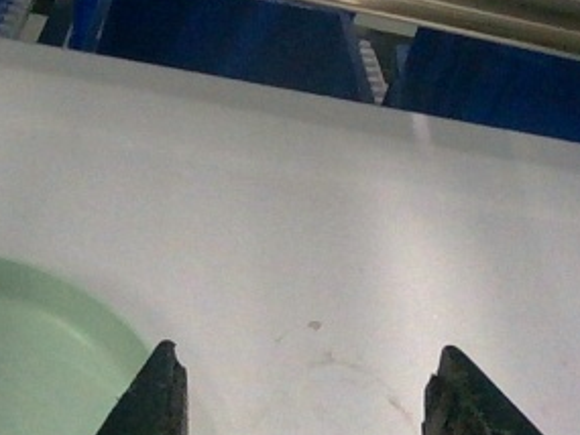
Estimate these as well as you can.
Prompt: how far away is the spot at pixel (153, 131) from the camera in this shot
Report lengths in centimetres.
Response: 43.4 cm or so.

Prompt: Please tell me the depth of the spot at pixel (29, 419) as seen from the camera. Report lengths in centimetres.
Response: 30.0 cm from the camera.

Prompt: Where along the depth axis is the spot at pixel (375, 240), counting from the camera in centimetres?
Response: Roughly 42.2 cm from the viewpoint.

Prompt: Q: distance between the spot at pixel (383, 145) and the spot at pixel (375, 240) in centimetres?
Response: Estimated: 7.9 cm.

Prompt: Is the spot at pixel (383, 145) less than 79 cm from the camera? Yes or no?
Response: yes

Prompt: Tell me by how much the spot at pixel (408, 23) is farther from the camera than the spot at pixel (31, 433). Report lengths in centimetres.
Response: Something like 13.1 cm.

